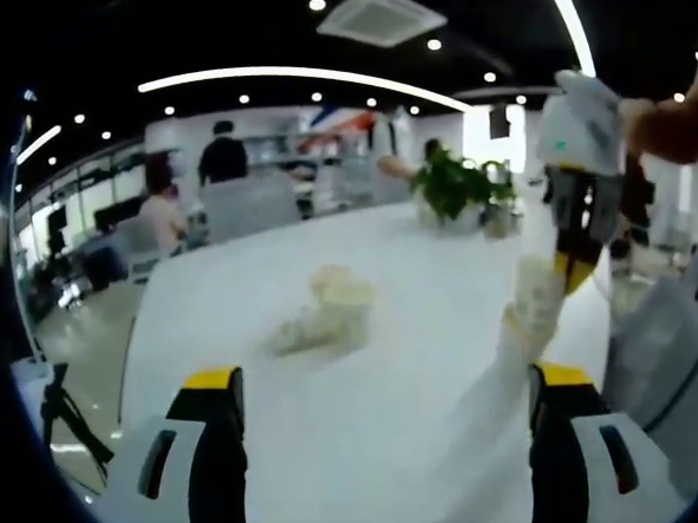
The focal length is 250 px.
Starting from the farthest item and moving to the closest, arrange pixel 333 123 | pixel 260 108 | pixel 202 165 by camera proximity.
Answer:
pixel 333 123 → pixel 260 108 → pixel 202 165

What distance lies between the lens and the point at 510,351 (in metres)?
0.232

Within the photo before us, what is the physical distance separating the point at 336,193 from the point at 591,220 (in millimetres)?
2742

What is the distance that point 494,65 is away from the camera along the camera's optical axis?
105.41 inches

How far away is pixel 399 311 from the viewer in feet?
1.430

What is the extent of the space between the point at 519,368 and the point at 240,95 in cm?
549.0

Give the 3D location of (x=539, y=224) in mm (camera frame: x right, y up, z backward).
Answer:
(876, 175, -919)

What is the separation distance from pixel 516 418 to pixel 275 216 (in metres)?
1.157

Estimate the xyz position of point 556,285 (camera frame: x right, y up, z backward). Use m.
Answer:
(0.196, -0.023, -0.179)

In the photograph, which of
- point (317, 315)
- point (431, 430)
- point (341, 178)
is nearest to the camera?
point (431, 430)

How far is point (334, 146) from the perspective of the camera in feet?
17.173

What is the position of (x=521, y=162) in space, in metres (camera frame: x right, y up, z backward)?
(3.504, 2.095, -4.025)

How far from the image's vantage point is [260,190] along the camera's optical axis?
1098mm

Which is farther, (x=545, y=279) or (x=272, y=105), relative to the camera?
(x=272, y=105)

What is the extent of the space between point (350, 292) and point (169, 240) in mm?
2076

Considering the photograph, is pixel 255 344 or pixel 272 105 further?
pixel 272 105

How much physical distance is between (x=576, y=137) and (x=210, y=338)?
540 millimetres

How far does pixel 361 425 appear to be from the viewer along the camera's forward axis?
0.231 meters

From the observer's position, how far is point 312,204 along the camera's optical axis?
2.767 m

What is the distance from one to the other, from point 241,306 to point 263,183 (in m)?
0.785

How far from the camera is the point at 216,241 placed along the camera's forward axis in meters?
0.999

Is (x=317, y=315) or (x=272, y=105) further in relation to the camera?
(x=272, y=105)

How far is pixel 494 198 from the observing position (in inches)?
30.30
